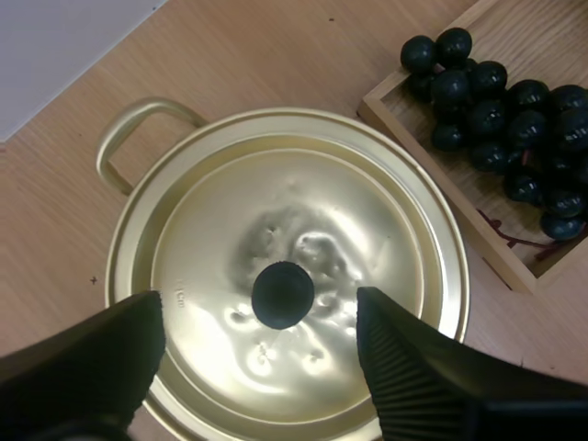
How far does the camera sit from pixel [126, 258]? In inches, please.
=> about 6.8 inches
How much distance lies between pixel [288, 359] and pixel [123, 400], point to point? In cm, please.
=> about 8.6 centimetres
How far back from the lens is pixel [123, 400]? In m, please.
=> about 0.094 metres
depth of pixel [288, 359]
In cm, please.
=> about 16.7 centimetres
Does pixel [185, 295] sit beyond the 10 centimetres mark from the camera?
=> yes
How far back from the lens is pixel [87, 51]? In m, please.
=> about 0.250 metres
